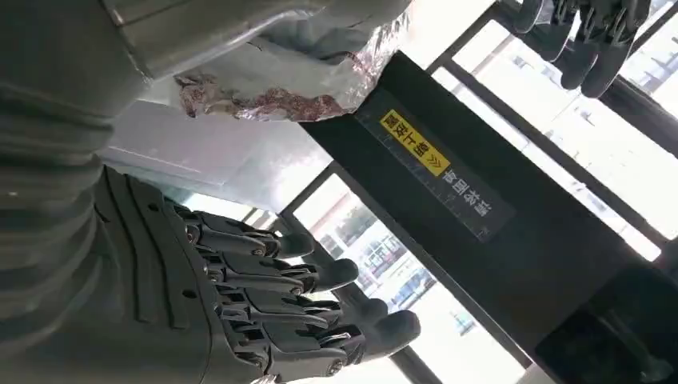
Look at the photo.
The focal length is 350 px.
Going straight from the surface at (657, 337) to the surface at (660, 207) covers 9.5 ft.
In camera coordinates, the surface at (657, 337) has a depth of 1.1 ft.
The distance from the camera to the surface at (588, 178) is 8.5 ft.
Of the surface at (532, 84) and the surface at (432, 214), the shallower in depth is the surface at (432, 214).
